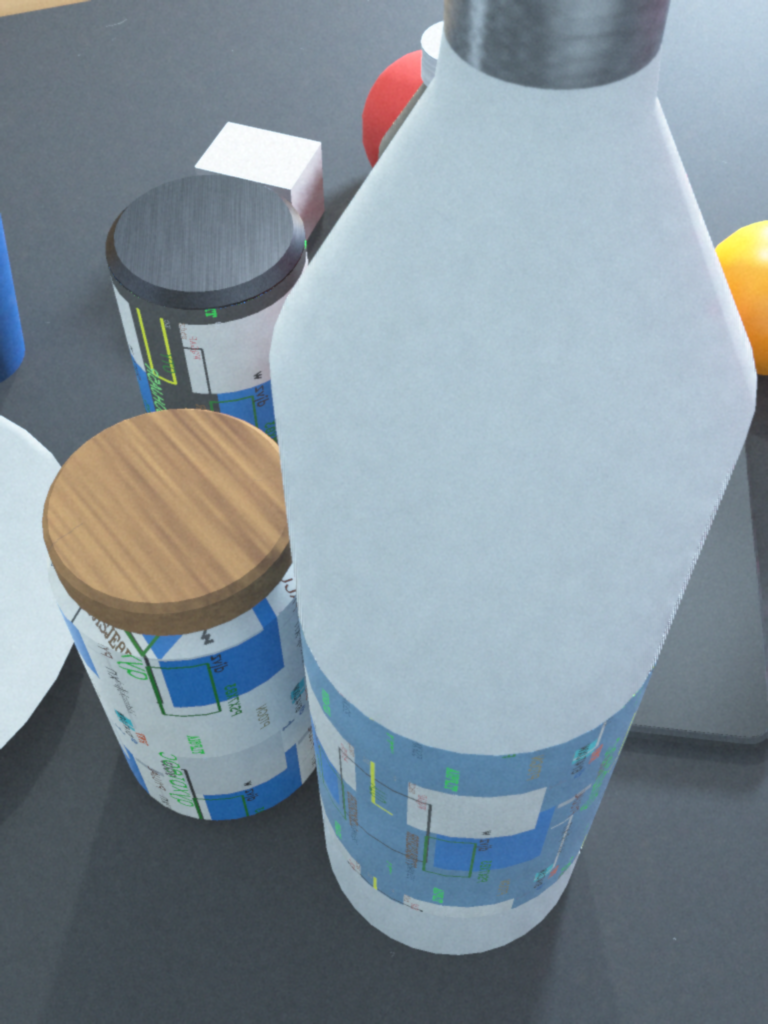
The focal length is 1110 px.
Looking through the camera, the can at (206, 292) is about 39 cm away.
Of the two, the bottle at (501, 461) and the jar at (186, 606), the farther is the jar.
Looking through the camera, the point at (343, 796) is about 30 cm away.
When the point at (631, 629) and the point at (124, 497) are compared by distance to the camera, the closer is the point at (631, 629).
From the viewpoint of this photo, the point at (115, 754) is 41 cm away.
